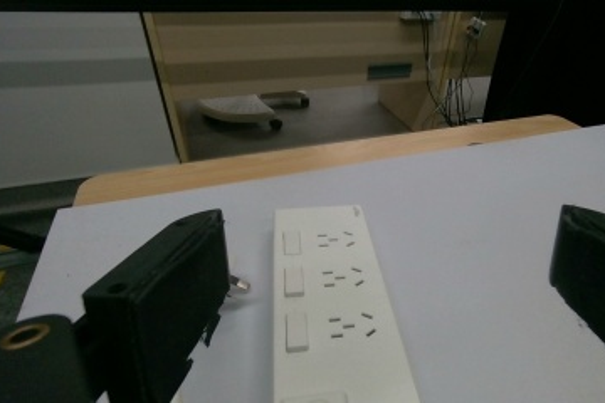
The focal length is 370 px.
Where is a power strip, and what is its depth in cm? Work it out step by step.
Location: (331, 303)
Endpoints: (274, 303), (389, 303)
Size in pixels = 389 − 274 = 115 px
Real size ≈ 8.3 cm
Depth = focal length × real size / size in pixels = 370 × 8.3 / 115 = 26.7 cm
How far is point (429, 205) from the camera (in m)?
0.412
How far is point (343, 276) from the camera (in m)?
0.288
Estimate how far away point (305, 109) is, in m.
2.123
